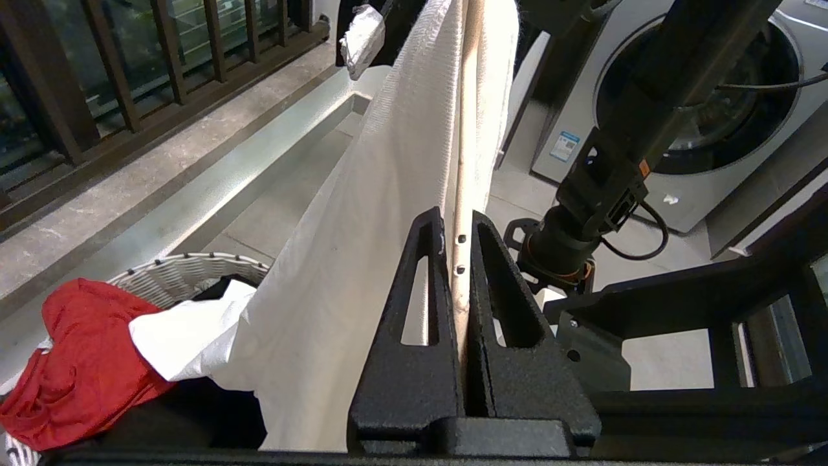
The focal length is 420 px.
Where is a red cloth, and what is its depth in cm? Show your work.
Position in the image: (87, 379)
Edges: (35, 351), (148, 400)
Size in pixels = √((148 − 35)² + (400 − 351)²) = 123 px
Real size ≈ 15.9 cm
Distance = focal length × real size / size in pixels = 420 × 15.9 / 123 = 54.3 cm
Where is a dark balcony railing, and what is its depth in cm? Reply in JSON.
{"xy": [119, 66], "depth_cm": 75.4}
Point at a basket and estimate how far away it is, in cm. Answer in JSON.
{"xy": [171, 279], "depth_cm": 69.5}
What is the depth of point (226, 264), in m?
0.70
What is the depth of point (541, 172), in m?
1.55
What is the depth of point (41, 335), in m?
0.76
